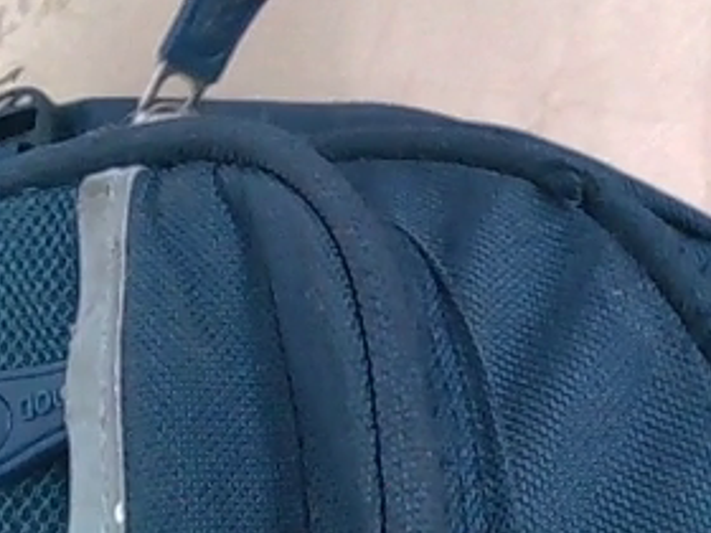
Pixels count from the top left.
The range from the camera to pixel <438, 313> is 0.12 metres.
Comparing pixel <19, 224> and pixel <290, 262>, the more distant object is pixel <19, 224>.
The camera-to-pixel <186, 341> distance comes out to 0.12 metres.
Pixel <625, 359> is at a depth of 0.12 metres.
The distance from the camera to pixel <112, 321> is 0.12 metres.
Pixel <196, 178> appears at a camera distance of 0.13 metres.
